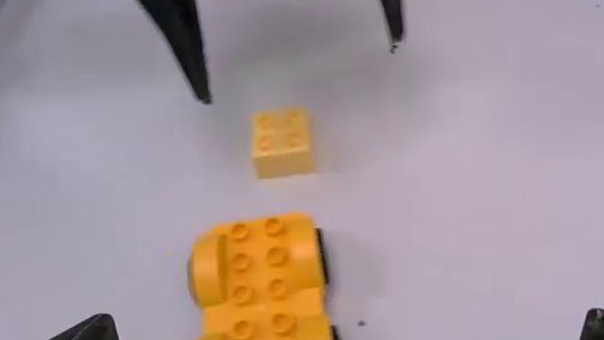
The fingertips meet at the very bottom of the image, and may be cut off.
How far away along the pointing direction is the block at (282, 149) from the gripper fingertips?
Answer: approximately 6.5 in
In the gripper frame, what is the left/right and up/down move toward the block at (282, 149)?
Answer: left: 1.4 in, down: 1.2 in
